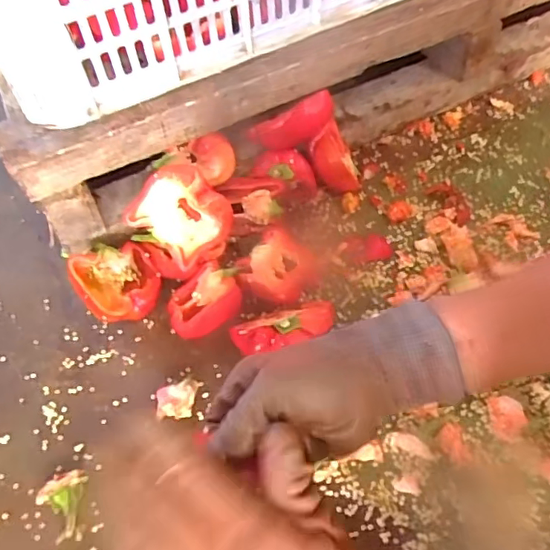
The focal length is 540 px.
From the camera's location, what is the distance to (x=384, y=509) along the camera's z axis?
0.454m

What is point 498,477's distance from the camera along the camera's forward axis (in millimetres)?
460

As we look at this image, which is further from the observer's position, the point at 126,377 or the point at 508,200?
the point at 508,200

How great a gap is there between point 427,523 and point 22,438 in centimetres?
37.2

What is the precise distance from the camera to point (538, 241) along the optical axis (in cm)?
59.7

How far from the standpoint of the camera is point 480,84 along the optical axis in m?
0.722

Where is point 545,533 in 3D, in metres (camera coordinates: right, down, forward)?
(0.217, 0.207, 0.433)

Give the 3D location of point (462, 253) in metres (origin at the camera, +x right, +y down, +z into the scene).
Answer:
(0.200, -0.023, 0.579)

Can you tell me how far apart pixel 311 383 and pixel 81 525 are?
0.953ft

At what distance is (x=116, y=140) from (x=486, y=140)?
46.4cm

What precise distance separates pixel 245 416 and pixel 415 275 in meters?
0.334

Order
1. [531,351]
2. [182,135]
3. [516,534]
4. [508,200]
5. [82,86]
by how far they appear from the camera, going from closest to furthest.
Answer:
1. [531,351]
2. [516,534]
3. [82,86]
4. [182,135]
5. [508,200]

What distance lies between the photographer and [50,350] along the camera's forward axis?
1.850ft

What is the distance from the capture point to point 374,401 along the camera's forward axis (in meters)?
0.308

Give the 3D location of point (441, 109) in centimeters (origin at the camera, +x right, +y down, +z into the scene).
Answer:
(22.2, -22.1, 72.8)

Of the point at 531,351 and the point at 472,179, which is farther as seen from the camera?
the point at 472,179

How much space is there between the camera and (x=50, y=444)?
50.5 centimetres

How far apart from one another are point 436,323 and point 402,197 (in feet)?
1.211

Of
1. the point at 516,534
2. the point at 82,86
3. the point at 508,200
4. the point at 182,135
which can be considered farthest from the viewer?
the point at 508,200

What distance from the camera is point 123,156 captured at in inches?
20.96

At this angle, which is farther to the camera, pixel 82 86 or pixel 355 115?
pixel 355 115

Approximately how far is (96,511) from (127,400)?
102 mm

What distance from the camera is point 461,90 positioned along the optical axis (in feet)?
2.348
